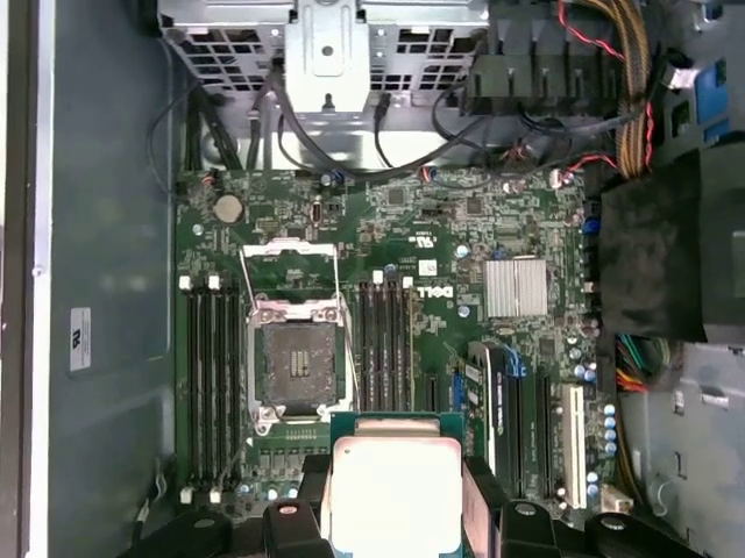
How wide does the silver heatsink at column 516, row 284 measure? 4.6 cm.
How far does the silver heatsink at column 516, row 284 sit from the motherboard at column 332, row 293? 13.4 cm.
